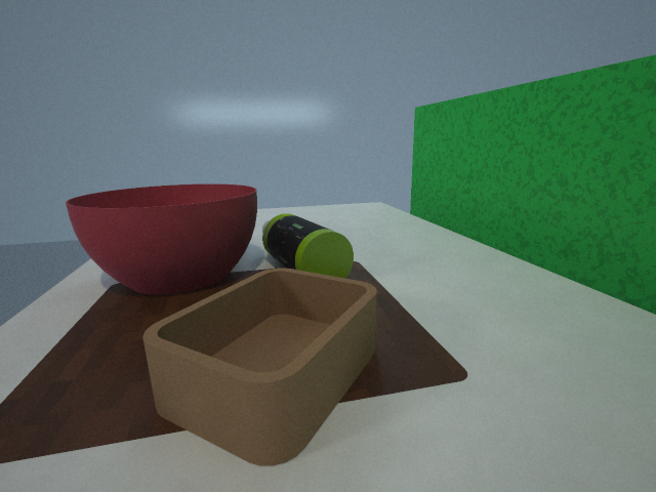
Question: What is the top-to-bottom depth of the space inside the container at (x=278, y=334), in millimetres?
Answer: 41 millimetres

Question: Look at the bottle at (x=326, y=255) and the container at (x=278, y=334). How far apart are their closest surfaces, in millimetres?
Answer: 51 millimetres

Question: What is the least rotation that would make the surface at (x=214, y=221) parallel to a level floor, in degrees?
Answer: 84°

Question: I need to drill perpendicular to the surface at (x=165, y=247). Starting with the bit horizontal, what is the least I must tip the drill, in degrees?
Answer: 13°

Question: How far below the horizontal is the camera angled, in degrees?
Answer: 16°

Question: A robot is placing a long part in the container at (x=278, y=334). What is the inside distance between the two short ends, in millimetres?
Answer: 124 millimetres

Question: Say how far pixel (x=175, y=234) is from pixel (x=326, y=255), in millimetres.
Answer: 151 millimetres

